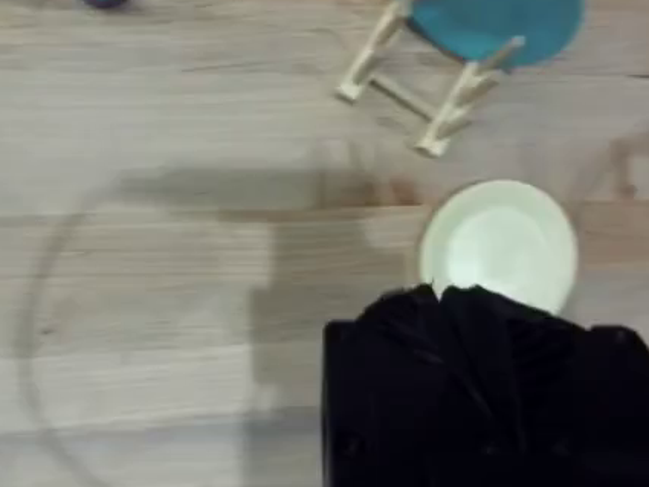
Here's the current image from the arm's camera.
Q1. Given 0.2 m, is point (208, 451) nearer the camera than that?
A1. No

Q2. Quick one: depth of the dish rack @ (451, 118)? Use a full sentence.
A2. From where the picture was taken, the dish rack @ (451, 118) is about 0.382 m away.

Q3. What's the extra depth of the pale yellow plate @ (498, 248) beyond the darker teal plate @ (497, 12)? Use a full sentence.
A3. The depth of the pale yellow plate @ (498, 248) minus the depth of the darker teal plate @ (497, 12) comes out to 0.063 m.

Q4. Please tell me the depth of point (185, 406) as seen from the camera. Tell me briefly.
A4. Point (185, 406) is at a depth of 0.370 m.

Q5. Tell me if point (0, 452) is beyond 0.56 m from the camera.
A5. No

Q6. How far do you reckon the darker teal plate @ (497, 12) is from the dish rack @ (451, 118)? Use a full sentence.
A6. The segment joining the darker teal plate @ (497, 12) and the dish rack @ (451, 118) has a length of 0.071 m.

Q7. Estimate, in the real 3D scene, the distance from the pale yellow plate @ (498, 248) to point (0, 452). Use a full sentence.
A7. Measured in 3D, the distance from the pale yellow plate @ (498, 248) to point (0, 452) is 0.363 m.

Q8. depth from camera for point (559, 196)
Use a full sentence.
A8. Judging by eye, point (559, 196) is 0.408 m from the camera.

